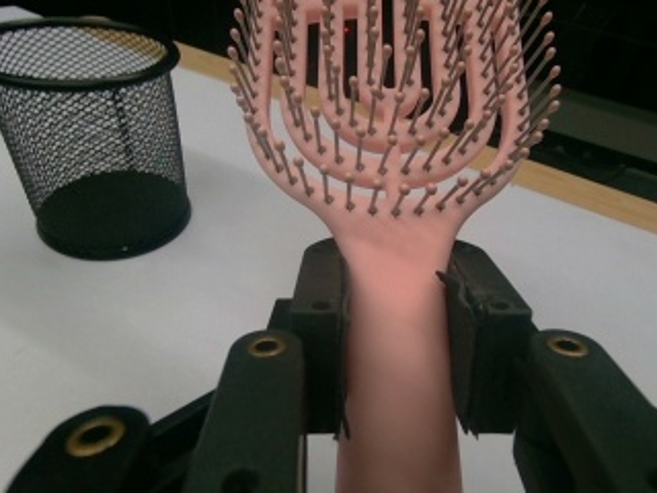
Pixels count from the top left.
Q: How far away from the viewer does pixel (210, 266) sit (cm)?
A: From the lens, pixel (210, 266) is about 25.3 cm away.
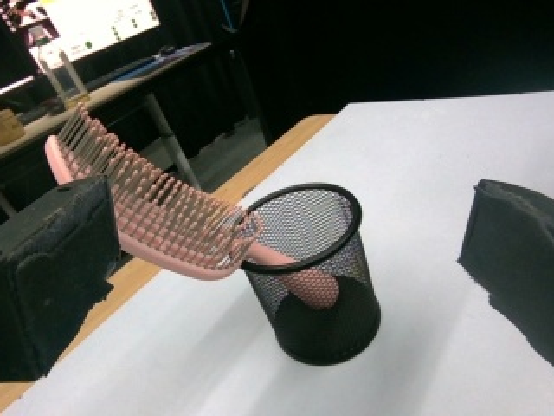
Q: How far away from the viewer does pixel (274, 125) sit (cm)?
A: From the lens, pixel (274, 125) is about 159.8 cm away.
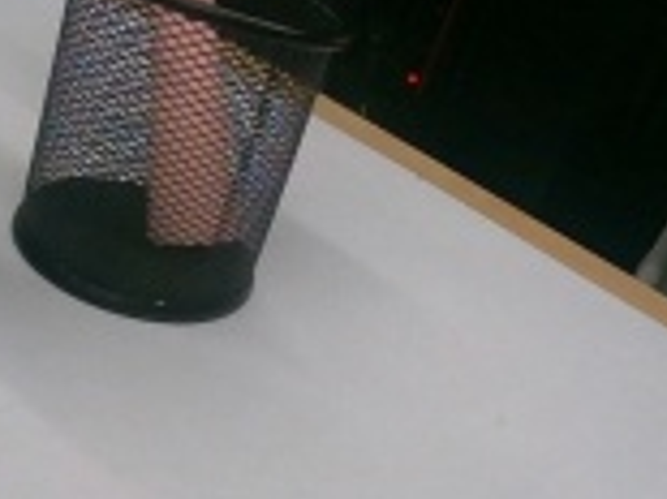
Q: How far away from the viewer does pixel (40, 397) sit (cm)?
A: From the lens, pixel (40, 397) is about 24.0 cm away.
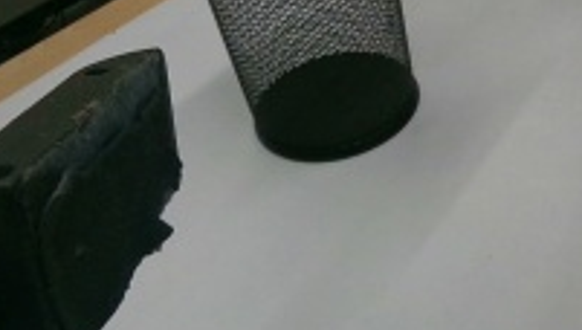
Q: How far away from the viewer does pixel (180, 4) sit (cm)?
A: From the lens, pixel (180, 4) is about 46.4 cm away.
